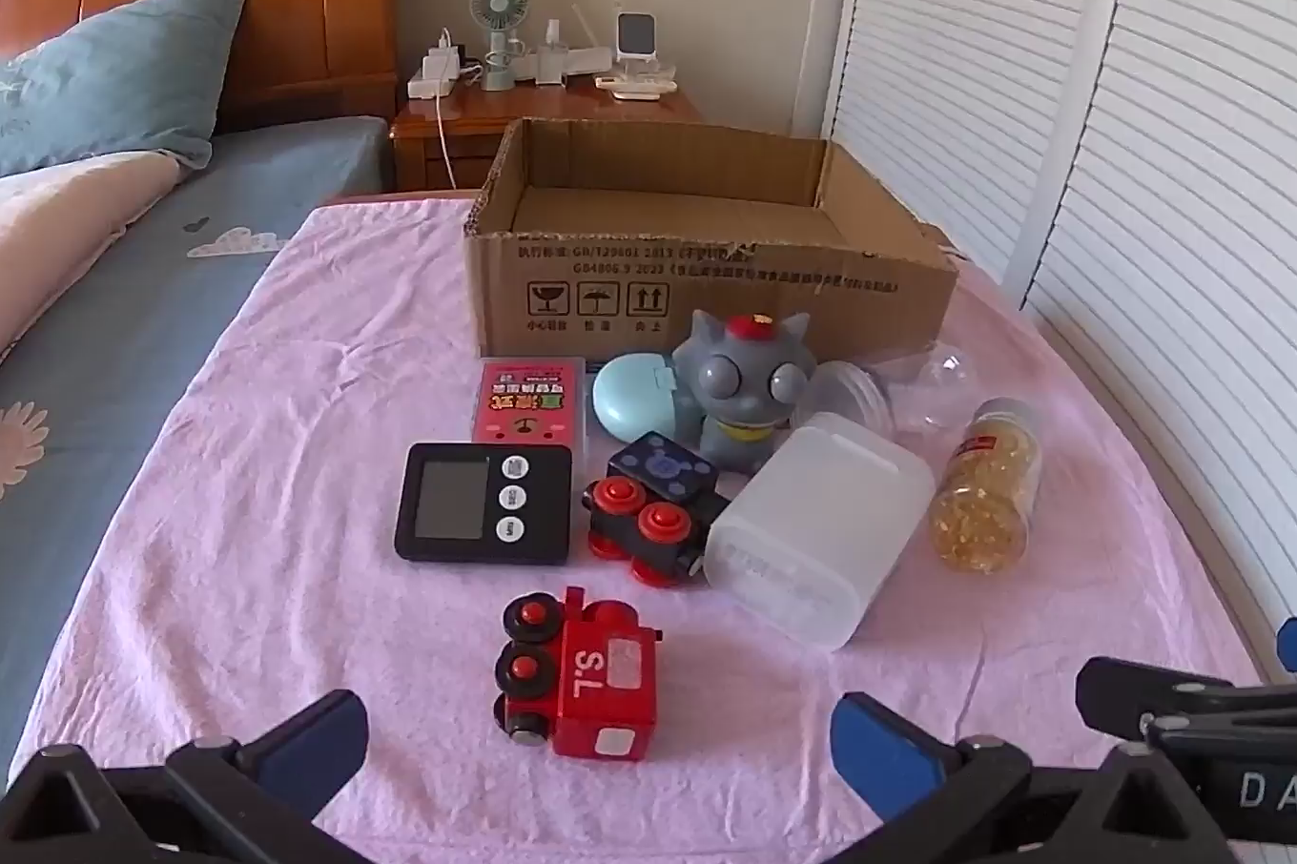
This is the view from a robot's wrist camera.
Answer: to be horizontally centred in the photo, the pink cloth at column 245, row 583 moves right.
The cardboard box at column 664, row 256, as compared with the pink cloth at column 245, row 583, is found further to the right in the image.
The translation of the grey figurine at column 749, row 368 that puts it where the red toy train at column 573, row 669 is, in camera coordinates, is 6.8 cm to the left, 10.7 cm down and 6.5 cm back.
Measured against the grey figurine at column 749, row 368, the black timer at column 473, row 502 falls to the left in the image.
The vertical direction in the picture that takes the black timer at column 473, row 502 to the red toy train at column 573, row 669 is down.
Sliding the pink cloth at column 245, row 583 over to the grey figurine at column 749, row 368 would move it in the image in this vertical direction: up.
